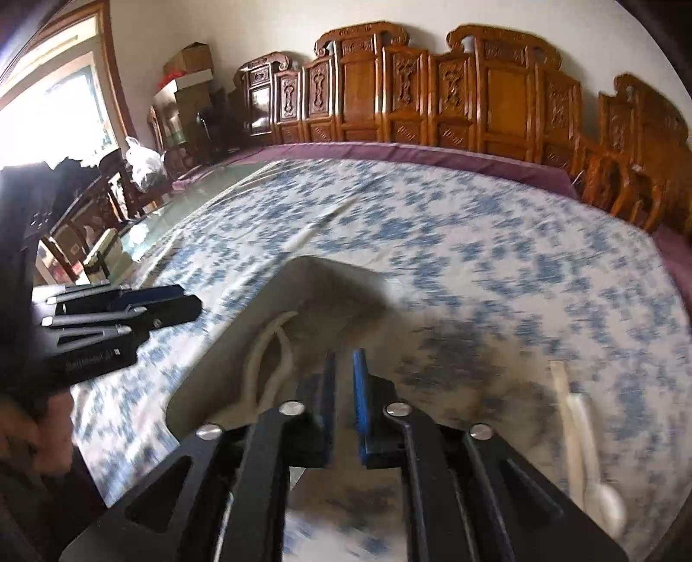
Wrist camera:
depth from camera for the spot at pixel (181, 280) 14.5 inches, roughly.
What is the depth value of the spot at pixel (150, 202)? Looks like 53.0 inches.
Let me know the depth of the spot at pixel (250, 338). 9.5 inches from the camera.
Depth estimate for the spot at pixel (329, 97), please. It's 44.8 inches away.
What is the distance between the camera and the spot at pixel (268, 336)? The depth is 9.5 inches.
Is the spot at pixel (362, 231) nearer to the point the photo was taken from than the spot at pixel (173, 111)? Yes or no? yes
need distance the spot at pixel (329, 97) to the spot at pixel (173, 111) Best guess: 44.5 inches.
